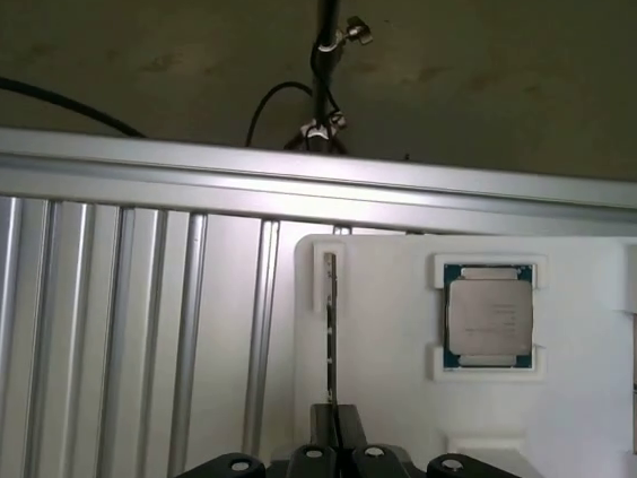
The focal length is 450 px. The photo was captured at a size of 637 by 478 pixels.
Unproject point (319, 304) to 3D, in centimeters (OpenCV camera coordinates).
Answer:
(0.0, 3.2, 21.5)

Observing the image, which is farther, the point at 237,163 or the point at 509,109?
the point at 509,109

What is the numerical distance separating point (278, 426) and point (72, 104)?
0.964 feet

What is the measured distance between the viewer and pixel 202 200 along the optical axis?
0.243m

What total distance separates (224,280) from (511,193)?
0.543 ft

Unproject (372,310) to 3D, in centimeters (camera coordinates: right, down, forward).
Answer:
(2.8, 3.8, 23.8)

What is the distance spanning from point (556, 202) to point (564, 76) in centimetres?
111.1

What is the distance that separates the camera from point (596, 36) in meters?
1.176

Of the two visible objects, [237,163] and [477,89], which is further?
[477,89]

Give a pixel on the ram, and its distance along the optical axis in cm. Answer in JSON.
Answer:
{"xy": [329, 313], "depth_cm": 21.5}

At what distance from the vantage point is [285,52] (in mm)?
1149

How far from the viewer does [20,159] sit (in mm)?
242

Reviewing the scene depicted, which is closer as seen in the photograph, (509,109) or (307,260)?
(307,260)

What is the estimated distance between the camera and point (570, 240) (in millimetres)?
243

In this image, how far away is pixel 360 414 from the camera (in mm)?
234

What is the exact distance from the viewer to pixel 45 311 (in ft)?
0.781

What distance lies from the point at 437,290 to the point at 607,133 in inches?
46.00

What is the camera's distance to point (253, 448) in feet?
0.781
